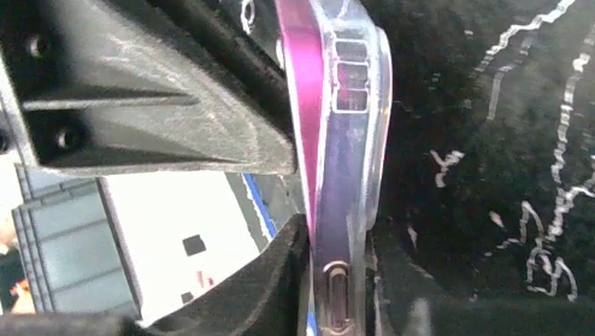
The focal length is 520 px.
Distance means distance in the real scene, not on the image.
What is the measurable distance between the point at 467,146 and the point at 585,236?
0.034m

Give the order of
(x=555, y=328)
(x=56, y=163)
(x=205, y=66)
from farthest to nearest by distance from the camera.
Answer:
(x=56, y=163) → (x=205, y=66) → (x=555, y=328)

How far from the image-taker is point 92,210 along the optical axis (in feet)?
7.721

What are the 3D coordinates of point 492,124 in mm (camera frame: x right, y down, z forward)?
(41, -9, 106)

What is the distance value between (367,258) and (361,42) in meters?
0.049

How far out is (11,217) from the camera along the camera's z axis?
2.282 meters

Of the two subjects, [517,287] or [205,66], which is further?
[205,66]

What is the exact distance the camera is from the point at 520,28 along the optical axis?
0.296ft

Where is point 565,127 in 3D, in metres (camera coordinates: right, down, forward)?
(0.047, -0.007, 0.087)

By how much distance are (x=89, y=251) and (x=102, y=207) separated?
0.629 feet

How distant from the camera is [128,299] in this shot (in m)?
2.229

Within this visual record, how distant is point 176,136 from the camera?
16.8 cm

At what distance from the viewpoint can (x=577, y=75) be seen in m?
0.082

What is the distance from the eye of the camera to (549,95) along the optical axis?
8.8 cm

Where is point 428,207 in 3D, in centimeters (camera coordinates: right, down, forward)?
(3.6, 1.1, 14.1)

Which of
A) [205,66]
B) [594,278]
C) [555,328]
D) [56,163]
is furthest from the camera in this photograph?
[56,163]

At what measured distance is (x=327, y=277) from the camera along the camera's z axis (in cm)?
11.3

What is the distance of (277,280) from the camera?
9.4 centimetres

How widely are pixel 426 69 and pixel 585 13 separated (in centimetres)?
4.8

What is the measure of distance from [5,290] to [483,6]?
293.2 centimetres

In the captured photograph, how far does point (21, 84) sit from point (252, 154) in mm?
66

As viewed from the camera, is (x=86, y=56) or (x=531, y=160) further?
(x=86, y=56)

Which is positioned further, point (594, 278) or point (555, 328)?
point (594, 278)
